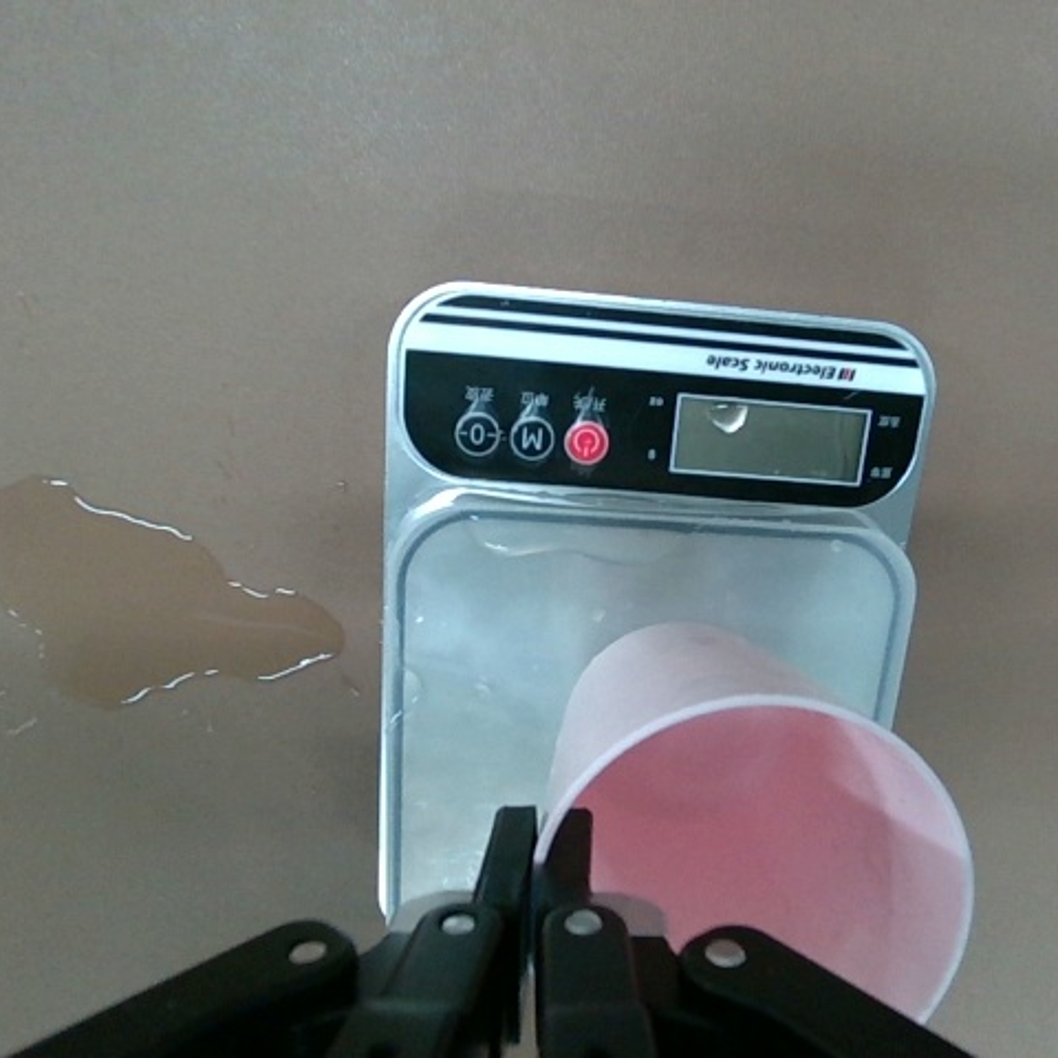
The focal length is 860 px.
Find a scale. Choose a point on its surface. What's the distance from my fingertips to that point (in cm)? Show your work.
Where the fingertips would meet: pixel (541, 861), depth ≈ 16.4 cm
Scale: pixel (616, 468), depth ≈ 23.2 cm
Ahead = object depth − fingertip depth = 23.2 − 16.4 = 6.8 cm
Right of the fingertips ≈ 1.6 cm
Down from the fingertips ≈ -8.1 cm
Distance = √(ahead² + right² + down²) = √(6.8² + 1.6² + (-8.1)²) = 10.7 cm
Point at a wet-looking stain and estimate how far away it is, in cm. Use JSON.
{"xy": [135, 611], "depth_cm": 25.6}
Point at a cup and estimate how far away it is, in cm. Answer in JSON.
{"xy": [752, 803], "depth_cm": 22.1}
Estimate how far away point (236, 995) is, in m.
0.10
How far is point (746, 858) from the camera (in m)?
0.21
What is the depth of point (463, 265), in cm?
23.6
